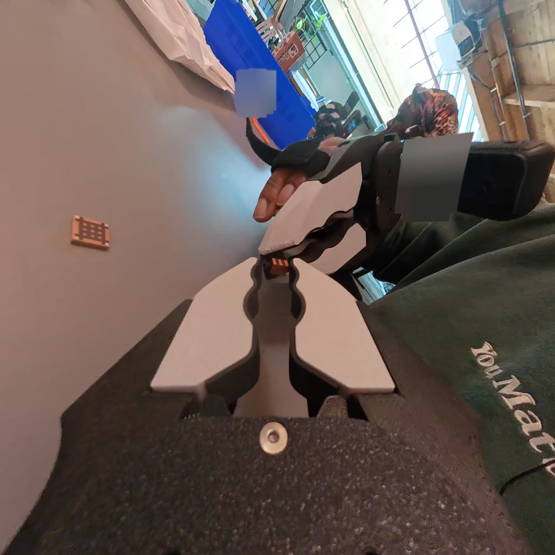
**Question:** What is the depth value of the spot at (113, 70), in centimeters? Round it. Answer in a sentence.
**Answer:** Seen from the camera, the spot at (113, 70) lies at a depth of 21 cm.

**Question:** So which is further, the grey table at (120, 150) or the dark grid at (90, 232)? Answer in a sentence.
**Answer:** As for the grey table at (120, 150) and the dark grid at (90, 232), the farther away is the grey table.

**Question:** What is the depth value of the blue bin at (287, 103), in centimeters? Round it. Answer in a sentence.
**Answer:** The photo places the blue bin at (287, 103) at a depth of 52 cm.

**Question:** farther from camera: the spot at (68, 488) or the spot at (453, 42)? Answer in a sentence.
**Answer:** Of the pair the spot at (68, 488) and the spot at (453, 42), the one farther out is the spot at (453, 42).

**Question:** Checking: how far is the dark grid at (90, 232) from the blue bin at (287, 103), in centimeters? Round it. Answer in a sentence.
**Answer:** From the dark grid at (90, 232) to the blue bin at (287, 103) it is 56 cm.

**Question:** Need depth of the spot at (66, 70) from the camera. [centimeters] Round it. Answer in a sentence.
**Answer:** The camera sees the spot at (66, 70) at a depth of 17 cm.

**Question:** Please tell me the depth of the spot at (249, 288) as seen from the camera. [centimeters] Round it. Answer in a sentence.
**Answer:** The distance from the camera to the spot at (249, 288) is 10 cm.

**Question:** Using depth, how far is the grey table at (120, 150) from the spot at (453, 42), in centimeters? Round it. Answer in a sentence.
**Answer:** The Euclidean distance from the grey table at (120, 150) to the spot at (453, 42) measures 499 cm.

